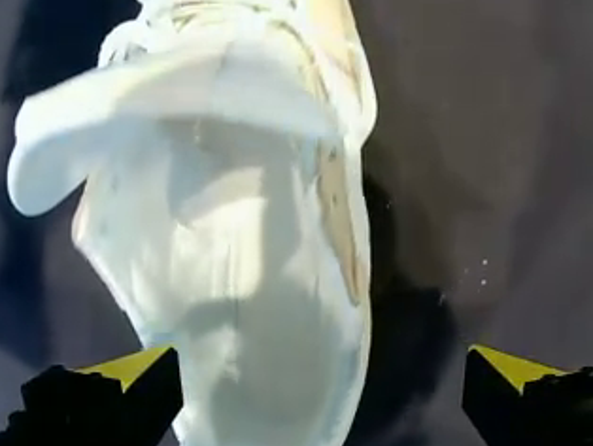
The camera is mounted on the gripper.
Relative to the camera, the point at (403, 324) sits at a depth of 217 millimeters.
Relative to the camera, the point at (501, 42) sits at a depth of 197 millimeters.
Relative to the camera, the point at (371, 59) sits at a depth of 205 millimeters.
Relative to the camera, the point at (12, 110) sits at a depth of 229 millimeters.
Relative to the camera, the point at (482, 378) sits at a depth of 95 millimeters.
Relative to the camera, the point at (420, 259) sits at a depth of 213 millimeters.
